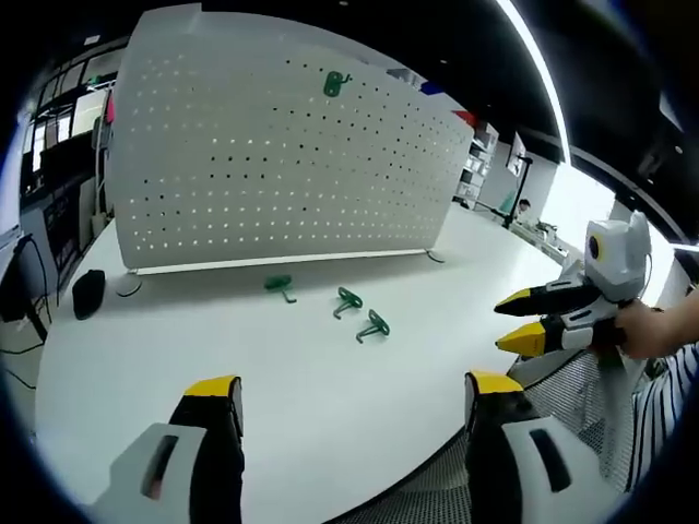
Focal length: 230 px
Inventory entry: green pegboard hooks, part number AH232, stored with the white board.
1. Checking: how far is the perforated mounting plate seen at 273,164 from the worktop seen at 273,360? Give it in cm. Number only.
26.4
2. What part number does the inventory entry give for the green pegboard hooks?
The part number given is AH232.
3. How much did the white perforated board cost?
Can't tell from the photo.
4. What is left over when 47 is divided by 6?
The remainder is 5, since 6 times 7 is 42.
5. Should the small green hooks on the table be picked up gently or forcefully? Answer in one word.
Gently.
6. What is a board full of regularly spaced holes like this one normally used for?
It is normally used for hanging tools and other items on hooks.
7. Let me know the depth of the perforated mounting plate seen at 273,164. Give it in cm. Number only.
29.9
